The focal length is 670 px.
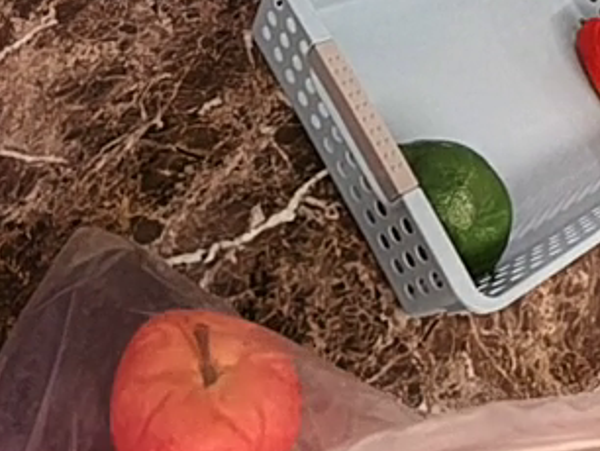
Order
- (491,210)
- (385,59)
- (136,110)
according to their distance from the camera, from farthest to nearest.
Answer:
(385,59), (136,110), (491,210)

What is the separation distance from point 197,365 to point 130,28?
23.7 centimetres

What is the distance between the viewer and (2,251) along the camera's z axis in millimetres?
312

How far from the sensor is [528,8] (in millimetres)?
464

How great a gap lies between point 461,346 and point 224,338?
200 mm

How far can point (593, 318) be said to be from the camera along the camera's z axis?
0.406m

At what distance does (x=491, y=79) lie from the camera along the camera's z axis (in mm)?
431

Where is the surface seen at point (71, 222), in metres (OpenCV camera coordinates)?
(-0.115, -0.002, 0.327)

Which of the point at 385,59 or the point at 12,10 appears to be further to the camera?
the point at 385,59

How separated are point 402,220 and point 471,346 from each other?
3.99 inches

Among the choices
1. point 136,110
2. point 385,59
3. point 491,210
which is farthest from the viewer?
point 385,59

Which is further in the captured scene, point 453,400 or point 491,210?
point 453,400

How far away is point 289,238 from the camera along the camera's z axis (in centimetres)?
36.0

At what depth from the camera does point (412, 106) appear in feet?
1.327

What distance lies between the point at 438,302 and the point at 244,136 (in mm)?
139

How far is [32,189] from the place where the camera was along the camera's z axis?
32.6 cm

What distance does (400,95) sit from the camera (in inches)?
15.94

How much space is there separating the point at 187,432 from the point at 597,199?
0.338 metres

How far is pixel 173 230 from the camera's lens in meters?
0.342

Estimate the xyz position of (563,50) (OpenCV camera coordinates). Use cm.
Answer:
(19.6, -12.9, 46.2)

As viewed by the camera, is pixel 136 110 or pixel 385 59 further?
pixel 385 59

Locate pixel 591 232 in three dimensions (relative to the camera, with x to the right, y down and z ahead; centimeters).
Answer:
(15.0, 0.3, 32.6)

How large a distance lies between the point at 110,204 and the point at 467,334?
0.690ft
